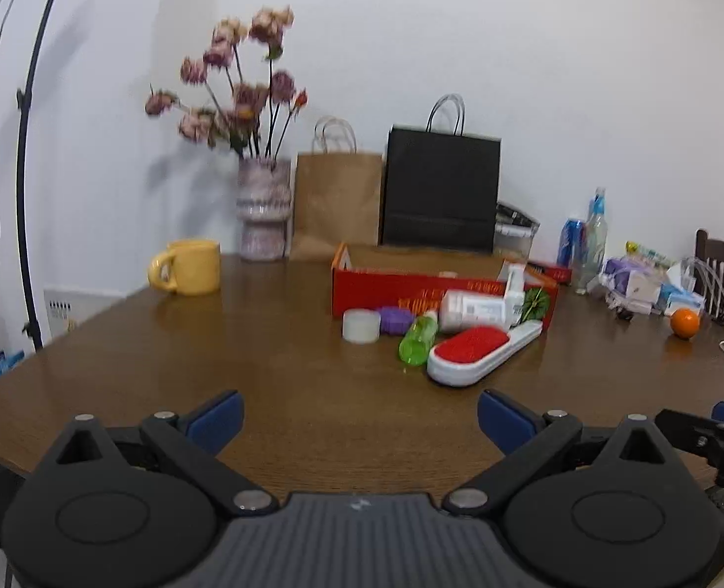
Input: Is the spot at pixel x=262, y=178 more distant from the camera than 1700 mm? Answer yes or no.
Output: no
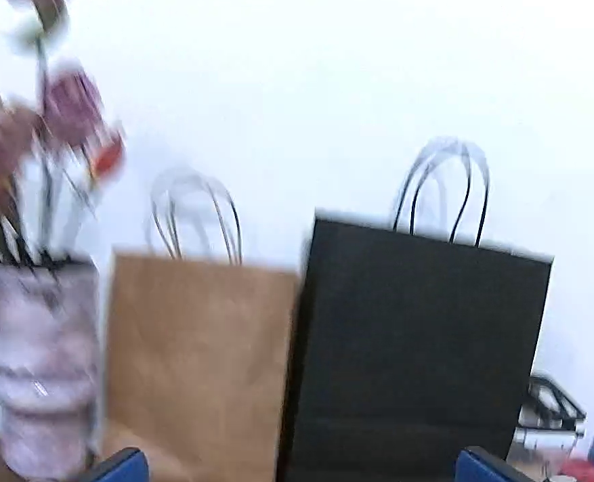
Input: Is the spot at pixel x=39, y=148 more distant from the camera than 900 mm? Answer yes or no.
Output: no
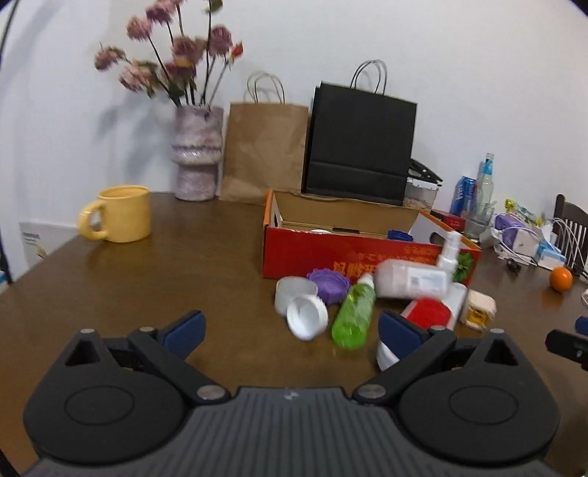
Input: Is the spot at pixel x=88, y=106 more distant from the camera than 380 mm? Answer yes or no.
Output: yes
